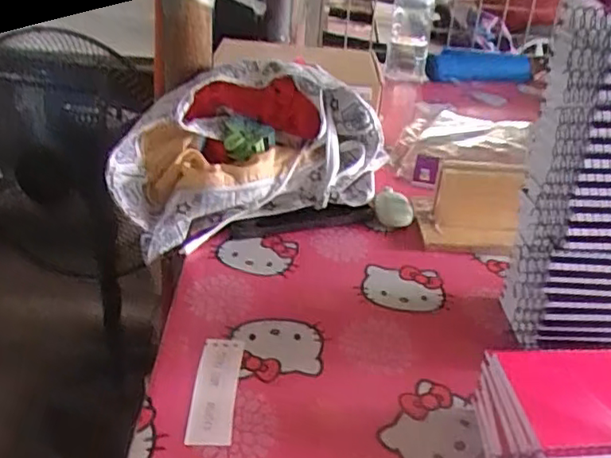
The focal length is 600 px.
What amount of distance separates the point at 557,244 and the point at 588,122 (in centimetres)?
9.9

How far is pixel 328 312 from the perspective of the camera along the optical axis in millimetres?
539

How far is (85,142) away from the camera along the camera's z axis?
1046 millimetres

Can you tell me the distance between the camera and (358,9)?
208.6cm

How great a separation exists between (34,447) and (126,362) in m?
0.268

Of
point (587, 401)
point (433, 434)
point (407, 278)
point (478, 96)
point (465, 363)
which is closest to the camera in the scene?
point (587, 401)

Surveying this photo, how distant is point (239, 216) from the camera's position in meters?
0.646

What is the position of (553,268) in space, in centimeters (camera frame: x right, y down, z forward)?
(18.9, 3.0, 45.8)

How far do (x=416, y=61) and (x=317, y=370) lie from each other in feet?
2.731

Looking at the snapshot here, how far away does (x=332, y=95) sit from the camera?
67.2cm

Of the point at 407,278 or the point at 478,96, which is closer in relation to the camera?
the point at 407,278

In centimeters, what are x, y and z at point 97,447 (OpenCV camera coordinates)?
(-46.8, 49.2, 135.1)

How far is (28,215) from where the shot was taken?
1.164m

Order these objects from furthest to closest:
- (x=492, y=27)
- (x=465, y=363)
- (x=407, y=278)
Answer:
1. (x=492, y=27)
2. (x=407, y=278)
3. (x=465, y=363)

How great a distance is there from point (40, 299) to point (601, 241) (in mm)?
1483

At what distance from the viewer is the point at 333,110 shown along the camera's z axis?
681 mm

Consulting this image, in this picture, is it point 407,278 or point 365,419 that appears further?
point 407,278

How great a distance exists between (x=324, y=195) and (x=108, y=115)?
63.4 centimetres

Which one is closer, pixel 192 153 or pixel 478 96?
pixel 192 153

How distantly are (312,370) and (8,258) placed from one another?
1435 mm

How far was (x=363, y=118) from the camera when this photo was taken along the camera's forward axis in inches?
26.36

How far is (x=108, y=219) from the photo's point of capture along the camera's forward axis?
1.110 meters

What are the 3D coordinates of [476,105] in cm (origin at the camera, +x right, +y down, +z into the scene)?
(30.2, -21.8, 105.7)
